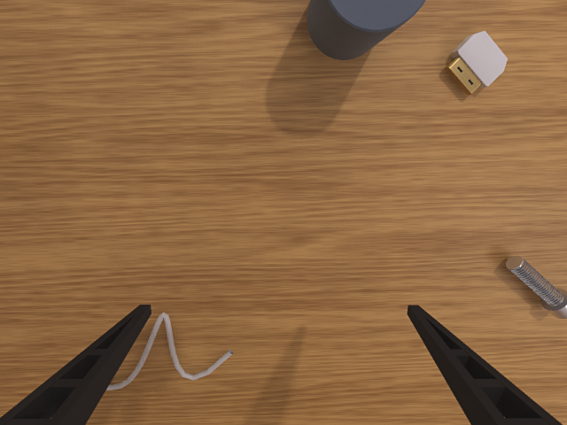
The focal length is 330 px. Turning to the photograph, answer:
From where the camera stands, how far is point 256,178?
220 millimetres

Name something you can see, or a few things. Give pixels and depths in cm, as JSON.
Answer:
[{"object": "plug", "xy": [476, 62], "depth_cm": 19.6}, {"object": "bolt", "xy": [539, 286], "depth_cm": 22.9}]

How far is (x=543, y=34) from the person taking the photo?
7.88 inches

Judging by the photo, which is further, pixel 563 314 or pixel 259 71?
pixel 563 314

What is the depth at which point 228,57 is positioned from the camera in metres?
0.200

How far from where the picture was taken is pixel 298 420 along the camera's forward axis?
10.81 inches

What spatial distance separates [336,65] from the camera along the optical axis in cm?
20.3

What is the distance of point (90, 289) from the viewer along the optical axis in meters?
0.240

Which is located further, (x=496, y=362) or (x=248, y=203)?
(x=496, y=362)

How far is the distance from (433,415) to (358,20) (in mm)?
299

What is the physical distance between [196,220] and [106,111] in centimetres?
8.8

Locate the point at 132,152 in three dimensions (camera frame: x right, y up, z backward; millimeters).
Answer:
(-97, 38, -214)

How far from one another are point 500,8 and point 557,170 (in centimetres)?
11.1

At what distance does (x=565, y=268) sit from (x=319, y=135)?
0.674ft

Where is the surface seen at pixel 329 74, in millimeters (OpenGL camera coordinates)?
(28, 84, -204)

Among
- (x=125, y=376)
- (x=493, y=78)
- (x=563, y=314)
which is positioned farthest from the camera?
(x=125, y=376)

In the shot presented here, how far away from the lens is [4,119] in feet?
0.681

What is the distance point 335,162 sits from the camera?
21.8 centimetres
